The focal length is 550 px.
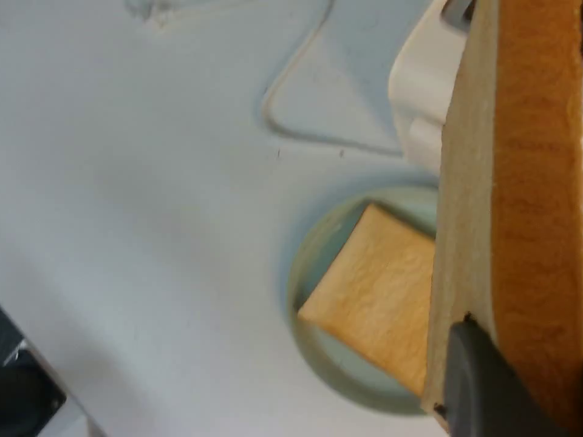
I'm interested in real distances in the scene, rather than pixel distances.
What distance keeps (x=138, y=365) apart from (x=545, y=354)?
1.560 feet

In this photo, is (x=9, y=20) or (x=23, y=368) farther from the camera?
(x=9, y=20)

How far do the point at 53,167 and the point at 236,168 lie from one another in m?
0.23

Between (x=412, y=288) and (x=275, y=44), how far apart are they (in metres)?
0.30

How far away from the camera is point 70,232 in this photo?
23.41 inches

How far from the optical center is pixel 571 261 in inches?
3.45

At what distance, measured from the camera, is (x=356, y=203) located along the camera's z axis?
476 millimetres

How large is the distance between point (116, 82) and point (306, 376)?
1.314ft

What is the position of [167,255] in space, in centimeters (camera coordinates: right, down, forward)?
(-12.2, 3.7, 54.2)

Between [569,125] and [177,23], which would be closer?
[569,125]

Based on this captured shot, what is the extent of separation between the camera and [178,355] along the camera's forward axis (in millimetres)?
504

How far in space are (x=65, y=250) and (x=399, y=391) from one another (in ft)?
1.24

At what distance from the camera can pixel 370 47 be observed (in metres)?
0.53

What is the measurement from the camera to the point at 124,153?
60.3 cm

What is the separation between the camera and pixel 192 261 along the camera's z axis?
1.742 feet

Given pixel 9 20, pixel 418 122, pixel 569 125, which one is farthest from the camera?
pixel 9 20

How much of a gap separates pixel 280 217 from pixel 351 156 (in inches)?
3.40

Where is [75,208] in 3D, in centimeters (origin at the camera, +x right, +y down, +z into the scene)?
(-23.6, -1.1, 60.3)

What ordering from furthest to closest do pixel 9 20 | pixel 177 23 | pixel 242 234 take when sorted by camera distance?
1. pixel 9 20
2. pixel 177 23
3. pixel 242 234

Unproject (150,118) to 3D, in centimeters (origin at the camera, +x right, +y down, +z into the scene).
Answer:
(-15.4, -10.9, 60.5)

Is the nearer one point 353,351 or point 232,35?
point 353,351

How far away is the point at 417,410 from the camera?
409 mm

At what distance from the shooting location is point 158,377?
1.653ft
